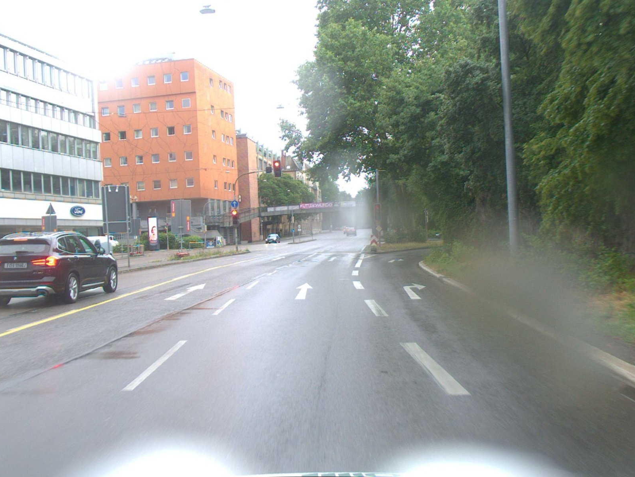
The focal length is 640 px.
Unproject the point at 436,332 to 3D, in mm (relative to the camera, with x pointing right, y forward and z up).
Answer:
(1881, 10154, -1416)

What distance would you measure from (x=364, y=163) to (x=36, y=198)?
1183 inches

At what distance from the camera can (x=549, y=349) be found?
8.55m

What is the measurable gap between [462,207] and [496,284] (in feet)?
65.3

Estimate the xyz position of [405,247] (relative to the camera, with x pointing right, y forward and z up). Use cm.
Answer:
(746, 5398, -73)

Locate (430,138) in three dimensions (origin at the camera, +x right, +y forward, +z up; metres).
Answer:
(5.50, 31.29, 4.63)

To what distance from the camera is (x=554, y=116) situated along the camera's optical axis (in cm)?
1683

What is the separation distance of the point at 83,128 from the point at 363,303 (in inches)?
2008

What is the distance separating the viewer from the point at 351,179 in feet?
207

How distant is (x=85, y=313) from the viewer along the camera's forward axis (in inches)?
513

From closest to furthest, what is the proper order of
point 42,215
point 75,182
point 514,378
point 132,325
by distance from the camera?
point 514,378, point 132,325, point 42,215, point 75,182

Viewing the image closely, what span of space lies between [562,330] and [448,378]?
479cm

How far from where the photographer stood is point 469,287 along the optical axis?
55.5ft

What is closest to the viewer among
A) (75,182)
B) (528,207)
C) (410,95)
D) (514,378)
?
(514,378)

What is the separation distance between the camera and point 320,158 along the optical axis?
59335 millimetres

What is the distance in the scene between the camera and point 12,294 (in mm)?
13828

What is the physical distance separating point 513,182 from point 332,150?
118 ft

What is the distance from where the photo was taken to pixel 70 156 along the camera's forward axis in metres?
56.7

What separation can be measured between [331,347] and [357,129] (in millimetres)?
51248

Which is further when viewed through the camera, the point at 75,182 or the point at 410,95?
the point at 75,182

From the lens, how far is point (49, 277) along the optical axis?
46.3 feet

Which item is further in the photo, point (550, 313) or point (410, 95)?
point (410, 95)

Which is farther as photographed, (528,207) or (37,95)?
(37,95)
